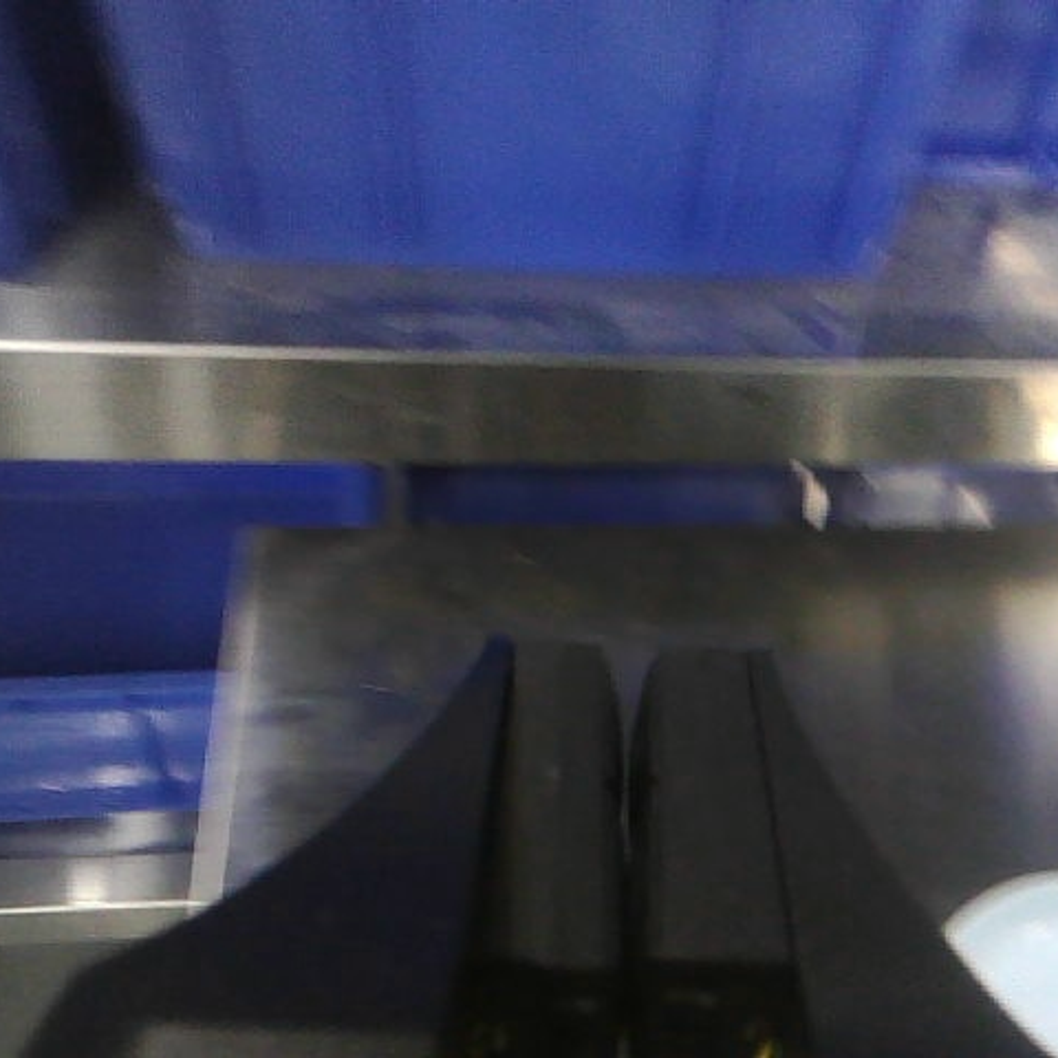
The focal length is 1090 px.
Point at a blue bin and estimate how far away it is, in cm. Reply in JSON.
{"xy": [547, 133], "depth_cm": 41.0}
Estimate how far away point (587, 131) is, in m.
0.411
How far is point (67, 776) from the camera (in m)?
0.791
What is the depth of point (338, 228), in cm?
43.7
